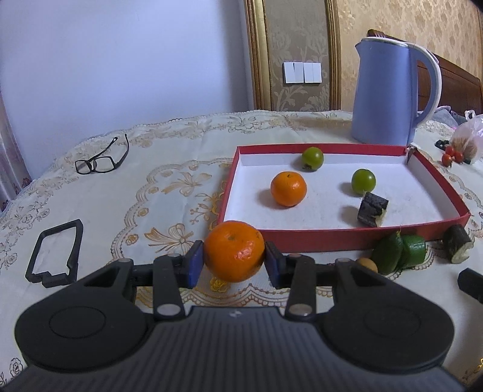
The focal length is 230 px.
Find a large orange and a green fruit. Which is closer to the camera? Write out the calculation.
Large orange: pixel (234, 248), depth ≈ 12.6 cm
Green fruit: pixel (312, 157), depth ≈ 31.6 cm
Compare the depths: 12.6 < 31.6
Answer: large orange
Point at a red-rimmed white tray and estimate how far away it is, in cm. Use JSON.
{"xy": [425, 204], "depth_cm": 23.3}
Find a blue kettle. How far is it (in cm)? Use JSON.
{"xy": [385, 115], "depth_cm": 34.9}
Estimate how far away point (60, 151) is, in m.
0.866
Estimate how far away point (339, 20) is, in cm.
72.7
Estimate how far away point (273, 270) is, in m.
0.107
